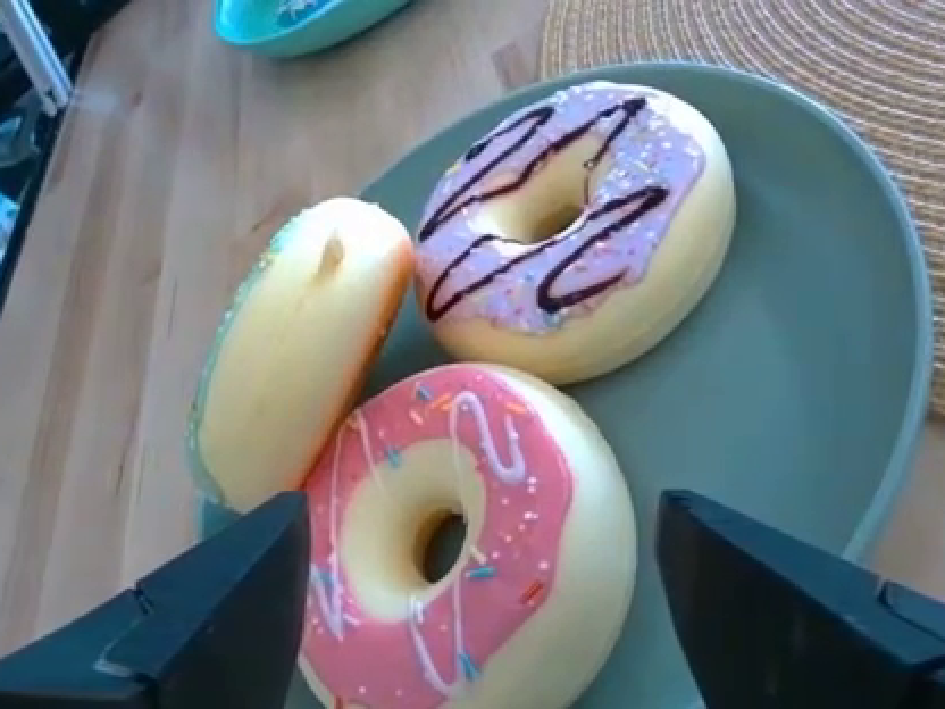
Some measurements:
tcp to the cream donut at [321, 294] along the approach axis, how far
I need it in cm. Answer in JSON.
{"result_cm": 6.1}
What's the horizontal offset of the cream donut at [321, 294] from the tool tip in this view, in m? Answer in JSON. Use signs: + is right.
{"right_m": -0.034}
